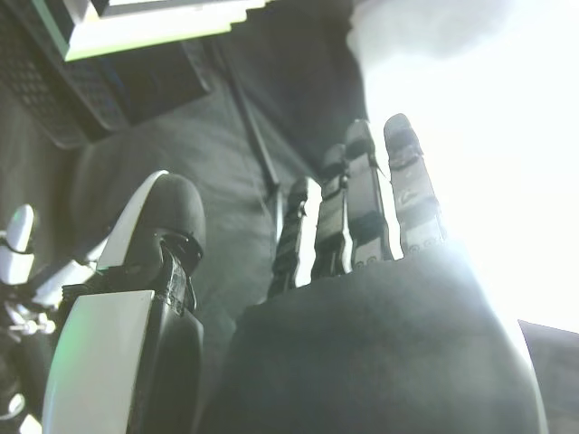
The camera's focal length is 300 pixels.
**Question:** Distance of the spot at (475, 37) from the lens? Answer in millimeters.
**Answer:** 596 mm

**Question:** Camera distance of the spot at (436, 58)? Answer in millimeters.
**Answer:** 667 mm

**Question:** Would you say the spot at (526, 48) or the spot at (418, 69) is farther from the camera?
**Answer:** the spot at (418, 69)

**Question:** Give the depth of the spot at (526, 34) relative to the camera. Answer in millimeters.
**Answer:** 538 mm

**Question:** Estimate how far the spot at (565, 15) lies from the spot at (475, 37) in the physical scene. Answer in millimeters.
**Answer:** 150 mm

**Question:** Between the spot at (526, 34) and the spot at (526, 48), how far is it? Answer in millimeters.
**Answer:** 23 mm

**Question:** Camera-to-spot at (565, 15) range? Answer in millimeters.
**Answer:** 488 mm

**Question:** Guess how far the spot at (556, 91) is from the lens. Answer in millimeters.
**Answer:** 552 mm

